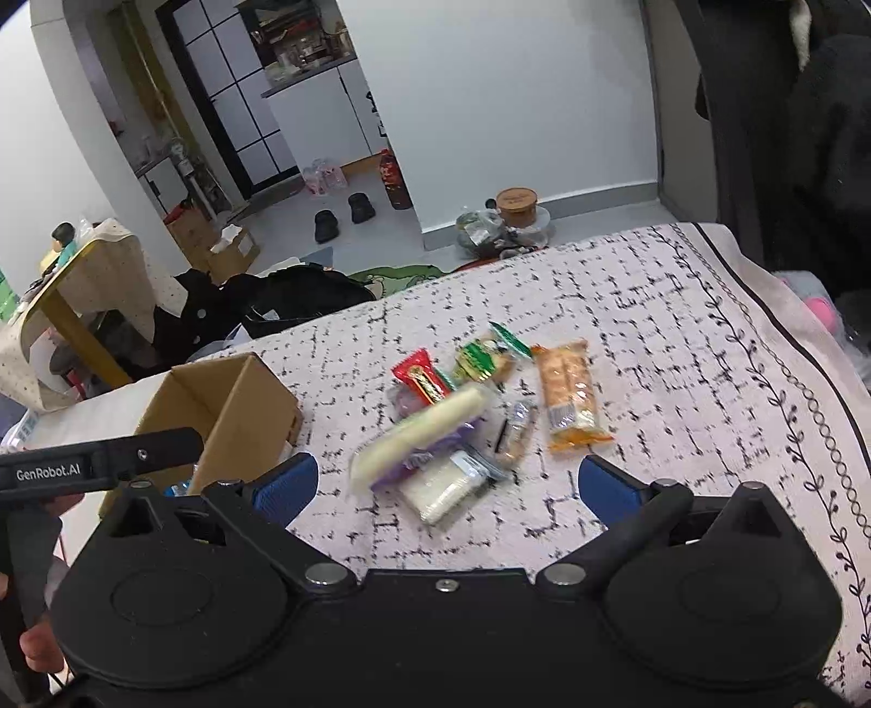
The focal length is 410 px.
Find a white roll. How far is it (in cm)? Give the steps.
Position in the image: (467, 404)
Opposite edges: (350, 476), (488, 388)
Size in pixels = sqrt((488 - 350)^2 + (476 - 388)^2) = 164 px
Actual size: about 12.3 cm
Depth = focal length * actual size / size in pixels = 410 * 12.3 / 164 = 30.8 cm
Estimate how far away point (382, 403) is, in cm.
39.7
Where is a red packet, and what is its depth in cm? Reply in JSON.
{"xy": [415, 372], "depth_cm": 34.8}
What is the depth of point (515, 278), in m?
0.447
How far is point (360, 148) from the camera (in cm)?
227.4
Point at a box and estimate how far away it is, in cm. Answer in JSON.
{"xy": [243, 414], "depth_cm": 32.7}
